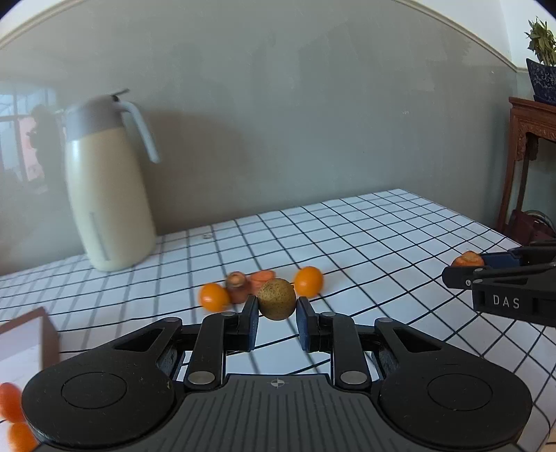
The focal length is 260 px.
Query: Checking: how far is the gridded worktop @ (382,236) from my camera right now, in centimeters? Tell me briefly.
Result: Relative to the camera, the gridded worktop @ (382,236) sits at a depth of 40.5 cm.
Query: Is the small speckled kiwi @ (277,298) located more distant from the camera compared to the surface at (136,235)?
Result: No.
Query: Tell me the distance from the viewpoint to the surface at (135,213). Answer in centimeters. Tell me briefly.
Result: The surface at (135,213) sits 35.9 cm from the camera.
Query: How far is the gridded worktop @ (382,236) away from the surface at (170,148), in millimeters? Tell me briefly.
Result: The gridded worktop @ (382,236) and the surface at (170,148) are 410 mm apart.
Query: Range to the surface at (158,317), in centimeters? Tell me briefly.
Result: The camera is separated from the surface at (158,317) by 26.9 cm.
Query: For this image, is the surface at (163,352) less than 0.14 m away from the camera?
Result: Yes.
